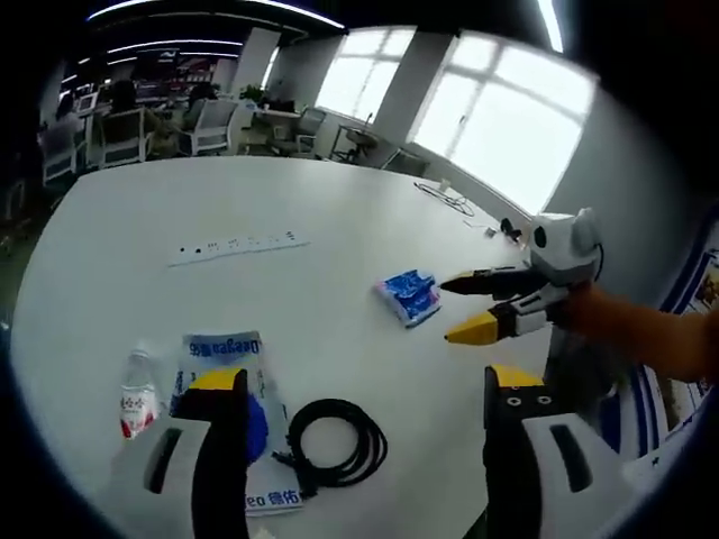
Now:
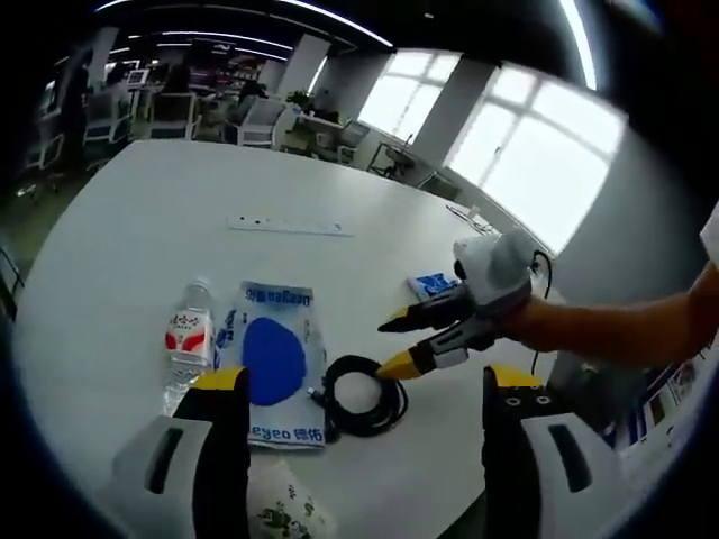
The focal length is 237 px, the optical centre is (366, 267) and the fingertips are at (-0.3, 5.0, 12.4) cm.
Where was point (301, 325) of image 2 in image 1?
[254, 376]
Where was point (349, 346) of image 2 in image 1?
[313, 389]
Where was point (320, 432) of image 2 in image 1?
[296, 494]
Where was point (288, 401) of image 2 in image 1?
[254, 466]
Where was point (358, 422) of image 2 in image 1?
[334, 476]
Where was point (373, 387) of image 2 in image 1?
[347, 432]
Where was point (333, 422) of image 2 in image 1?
[307, 481]
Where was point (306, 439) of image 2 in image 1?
[281, 503]
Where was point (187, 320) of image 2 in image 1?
[132, 403]
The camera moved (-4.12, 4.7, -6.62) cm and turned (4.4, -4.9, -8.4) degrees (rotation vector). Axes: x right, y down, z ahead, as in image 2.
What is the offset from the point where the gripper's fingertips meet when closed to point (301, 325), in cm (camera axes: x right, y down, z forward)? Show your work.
Same point in image 1: (254, 376)
Lens distortion: too large to triangulate
Depth ≈ 29.4 cm
Right of the camera ≈ -8.4 cm
Down from the camera ≈ 7.5 cm
From the fingertips = (right, down, depth) - fingertips = (-8.4, 7.5, 29.4) - (-0.3, 5.0, 12.4) = (-8.1, 2.5, 17.0) cm
Between the fingers? no
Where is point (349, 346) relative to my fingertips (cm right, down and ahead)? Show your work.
Same point in image 1: (313, 389)
Lens distortion: too large to triangulate
Depth ≈ 31.7 cm
Right of the camera ≈ -2.3 cm
Down from the camera ≈ 11.0 cm
From the fingertips = (right, down, depth) - fingertips = (-2.3, 11.0, 31.7) - (-0.3, 5.0, 12.4) = (-2.0, 6.0, 19.3) cm
Between the fingers? no
